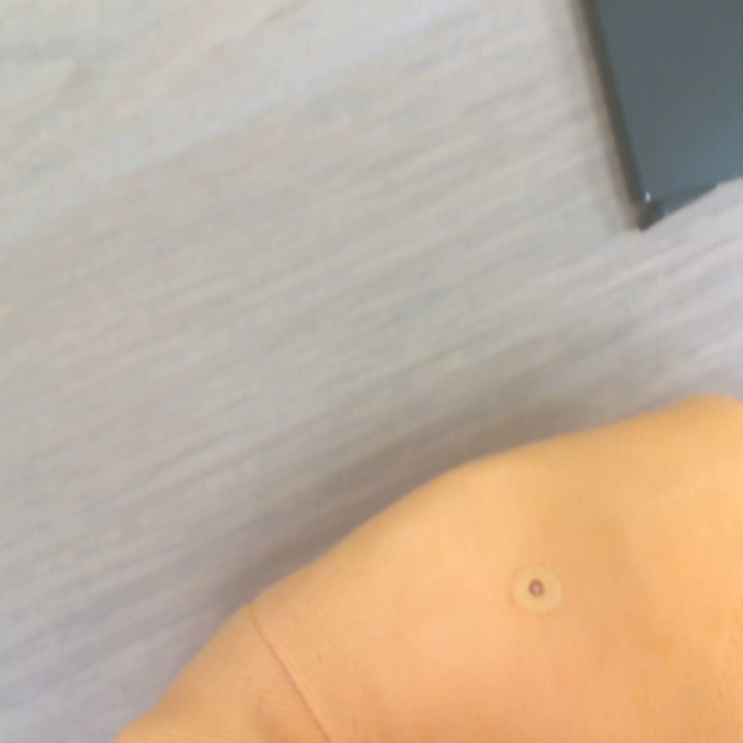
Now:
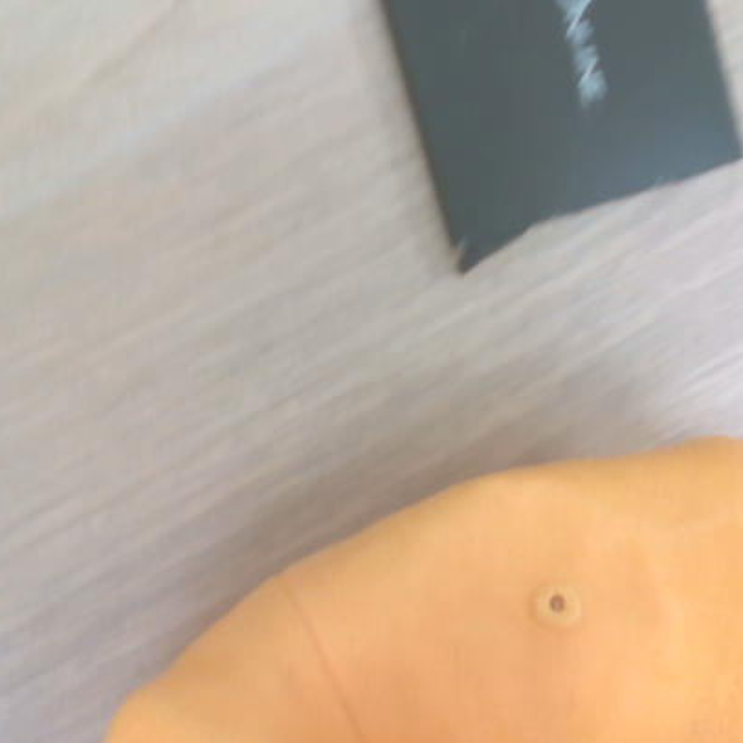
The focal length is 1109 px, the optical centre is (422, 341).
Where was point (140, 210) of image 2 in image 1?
[310, 154]
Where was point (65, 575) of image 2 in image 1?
[217, 531]
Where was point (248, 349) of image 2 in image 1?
[414, 303]
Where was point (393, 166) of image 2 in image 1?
[574, 116]
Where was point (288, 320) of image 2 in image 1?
[457, 274]
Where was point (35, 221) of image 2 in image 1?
[203, 161]
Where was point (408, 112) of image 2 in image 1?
[592, 60]
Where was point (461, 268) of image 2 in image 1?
[641, 224]
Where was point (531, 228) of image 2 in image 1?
[715, 186]
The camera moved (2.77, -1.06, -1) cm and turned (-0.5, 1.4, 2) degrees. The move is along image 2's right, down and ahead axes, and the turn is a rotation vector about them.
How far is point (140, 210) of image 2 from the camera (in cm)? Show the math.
In image 1: (310, 154)
Lens distortion: small
Without the rotation = (310, 154) rotated by (0.5, -1.4, -2) degrees = (276, 148)
Disparity in x = 276 − 140 = 136 px
Pixels from centre = 276 − 422 = -146 px
Depth = (focal length × move right − pixels from centre × move ahead) ÷ disparity = (1109 × 2.77 − (-146) × (-1)) ÷ 136 = (3071.93 − 146) ÷ 136 = 2925.93 ÷ 136 = 21.5 cm
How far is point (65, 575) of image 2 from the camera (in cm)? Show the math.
In image 1: (217, 531)
Lens distortion: small
Without the rotation = (217, 531) rotated by (0.5, -1.4, -2) degrees = (196, 529)
Disparity in x = 196 − 65 = 131 px
Pixels from centre = 196 − 422 = -226 px
Depth = (focal length × move right − pixels from centre × move ahead) ÷ disparity = (1109 × 2.77 − (-226) × (-1)) ÷ 131 = (3071.93 − 226) ÷ 131 = 2845.93 ÷ 131 = 21.7 cm
